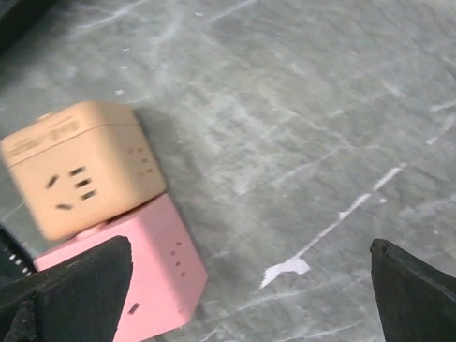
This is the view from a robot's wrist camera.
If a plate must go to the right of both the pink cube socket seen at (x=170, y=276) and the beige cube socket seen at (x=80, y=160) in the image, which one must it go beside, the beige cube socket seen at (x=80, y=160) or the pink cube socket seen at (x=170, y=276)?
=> The pink cube socket
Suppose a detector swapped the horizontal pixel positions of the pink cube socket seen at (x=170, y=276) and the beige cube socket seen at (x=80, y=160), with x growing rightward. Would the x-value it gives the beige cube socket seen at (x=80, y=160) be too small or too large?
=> Too large
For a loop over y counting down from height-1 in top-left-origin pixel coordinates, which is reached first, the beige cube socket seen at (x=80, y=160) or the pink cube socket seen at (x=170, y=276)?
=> The pink cube socket
